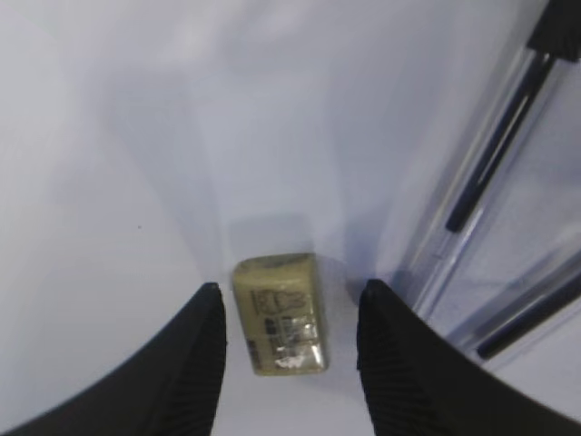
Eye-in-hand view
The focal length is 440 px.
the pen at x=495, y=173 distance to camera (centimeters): 10.9
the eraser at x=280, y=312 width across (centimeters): 2.3
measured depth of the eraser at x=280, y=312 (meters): 0.119
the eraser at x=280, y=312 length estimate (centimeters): 3.3
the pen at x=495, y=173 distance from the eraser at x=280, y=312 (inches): 2.6
